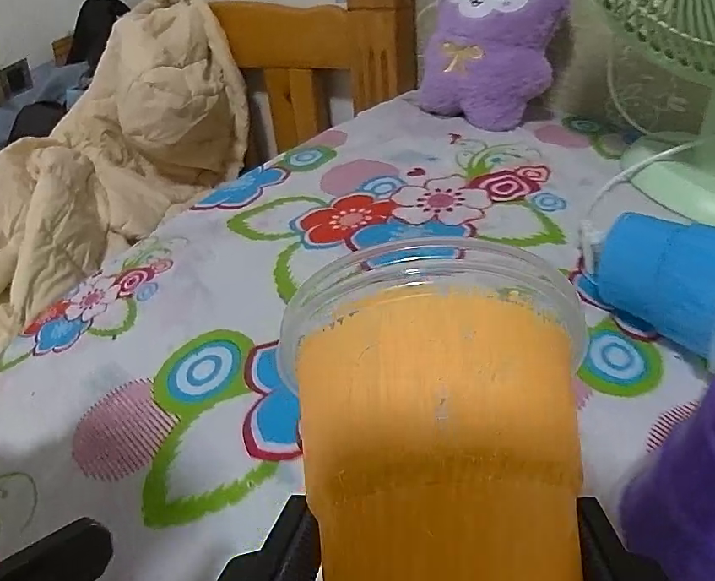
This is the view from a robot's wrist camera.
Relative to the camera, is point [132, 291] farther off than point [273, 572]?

Yes.

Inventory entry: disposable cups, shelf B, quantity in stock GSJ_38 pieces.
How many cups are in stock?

GSJ_38 pieces

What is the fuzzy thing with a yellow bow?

It is a purple plush toy.

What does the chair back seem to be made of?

Wood

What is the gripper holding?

It appears to be holding an orange cup with a clear rim.

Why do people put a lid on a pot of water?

A lid traps heat, so the water boils faster.

